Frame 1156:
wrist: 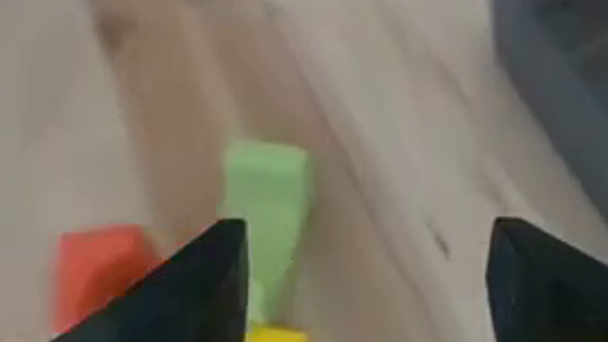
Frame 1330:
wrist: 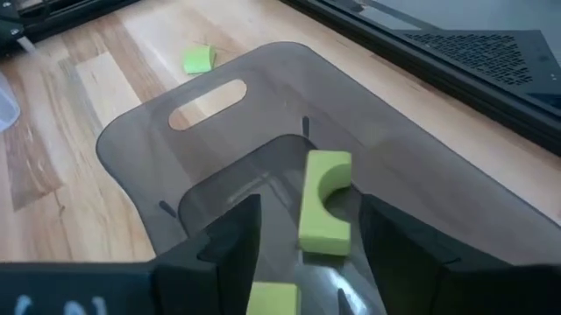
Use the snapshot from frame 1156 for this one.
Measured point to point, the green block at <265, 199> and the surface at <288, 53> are 8.1 cm apart.
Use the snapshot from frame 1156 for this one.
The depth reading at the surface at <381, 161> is 28.3 cm.
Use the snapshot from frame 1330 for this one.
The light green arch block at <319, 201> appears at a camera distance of 16.9 cm.
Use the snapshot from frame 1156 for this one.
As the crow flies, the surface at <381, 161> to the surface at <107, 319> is 21.6 cm.
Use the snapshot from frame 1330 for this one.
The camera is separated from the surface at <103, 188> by 23.3 cm.
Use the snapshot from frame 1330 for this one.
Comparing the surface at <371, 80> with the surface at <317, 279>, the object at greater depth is the surface at <371, 80>.
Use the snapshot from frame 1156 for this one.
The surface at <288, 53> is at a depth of 31.5 cm.
